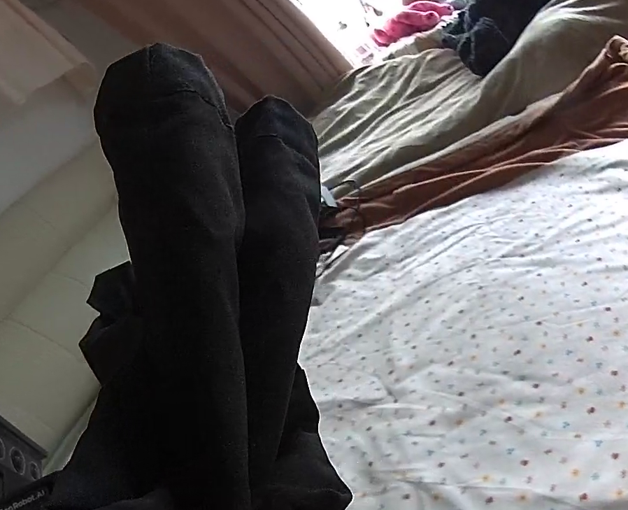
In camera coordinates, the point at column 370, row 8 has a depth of 197 centimetres.
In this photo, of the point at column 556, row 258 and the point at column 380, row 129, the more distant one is the point at column 380, row 129.
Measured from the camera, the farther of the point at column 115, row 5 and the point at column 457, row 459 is the point at column 115, row 5.
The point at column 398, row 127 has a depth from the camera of 108 centimetres.
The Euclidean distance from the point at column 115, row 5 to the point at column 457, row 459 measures 194 centimetres.
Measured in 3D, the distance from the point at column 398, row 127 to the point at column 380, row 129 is 9 centimetres.
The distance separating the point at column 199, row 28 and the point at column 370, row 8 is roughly 95 centimetres.
